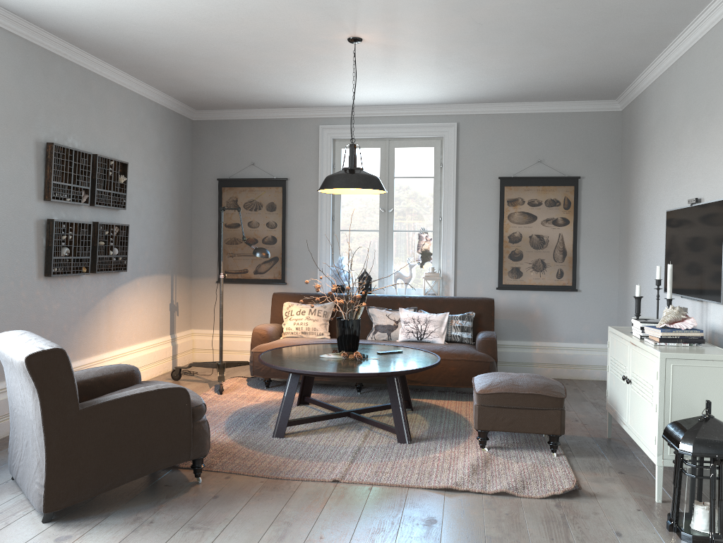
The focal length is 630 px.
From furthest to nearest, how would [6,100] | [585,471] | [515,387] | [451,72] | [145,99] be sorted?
[145,99] > [451,72] > [6,100] > [515,387] > [585,471]

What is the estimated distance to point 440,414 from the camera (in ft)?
15.6

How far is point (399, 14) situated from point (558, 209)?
9.89 feet

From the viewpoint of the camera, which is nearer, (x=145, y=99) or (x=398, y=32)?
(x=398, y=32)

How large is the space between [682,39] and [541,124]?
2.04 meters

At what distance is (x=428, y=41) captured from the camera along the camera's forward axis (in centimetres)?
445

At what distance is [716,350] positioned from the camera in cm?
324

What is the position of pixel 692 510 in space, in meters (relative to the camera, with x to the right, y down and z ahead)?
(1.43, 1.05, 2.71)

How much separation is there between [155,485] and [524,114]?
485cm

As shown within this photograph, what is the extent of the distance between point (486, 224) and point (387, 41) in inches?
98.2

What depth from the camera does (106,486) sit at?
116 inches

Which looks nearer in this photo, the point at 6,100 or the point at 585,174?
the point at 6,100

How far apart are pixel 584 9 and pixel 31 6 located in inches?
135

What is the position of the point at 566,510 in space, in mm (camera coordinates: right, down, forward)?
(996, 1177, 3040)

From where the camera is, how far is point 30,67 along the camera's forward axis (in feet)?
14.2

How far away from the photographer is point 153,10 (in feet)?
12.9

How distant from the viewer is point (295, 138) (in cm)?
668

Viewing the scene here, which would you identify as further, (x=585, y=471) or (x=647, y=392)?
(x=585, y=471)

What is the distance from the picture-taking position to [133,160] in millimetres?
5660

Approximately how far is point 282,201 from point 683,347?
4366mm

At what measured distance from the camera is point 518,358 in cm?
631

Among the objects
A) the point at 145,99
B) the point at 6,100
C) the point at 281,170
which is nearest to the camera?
the point at 6,100

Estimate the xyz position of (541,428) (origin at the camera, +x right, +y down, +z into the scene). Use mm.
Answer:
(1090, 974, 3783)
